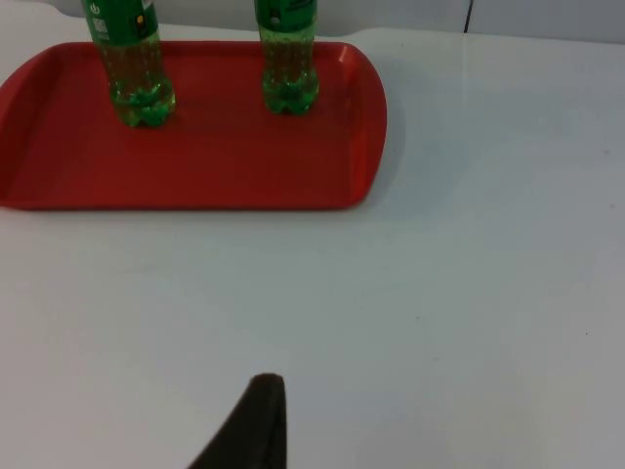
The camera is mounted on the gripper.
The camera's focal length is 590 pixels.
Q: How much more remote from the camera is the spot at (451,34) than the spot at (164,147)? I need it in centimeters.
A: approx. 13.8 centimetres
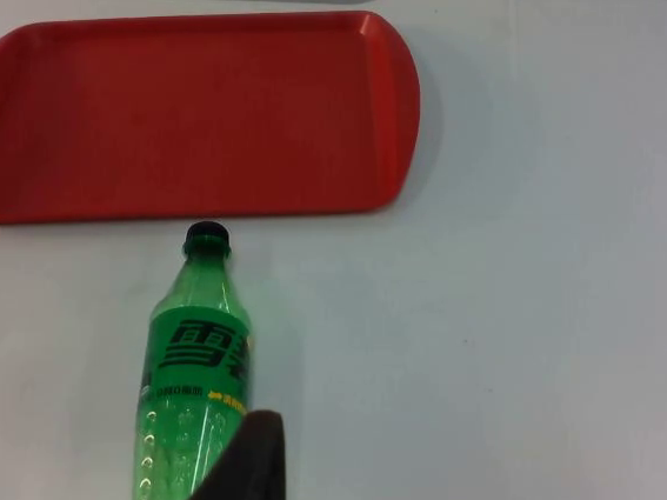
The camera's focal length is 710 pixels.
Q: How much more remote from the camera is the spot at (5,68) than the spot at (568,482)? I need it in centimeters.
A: approx. 24.7 centimetres
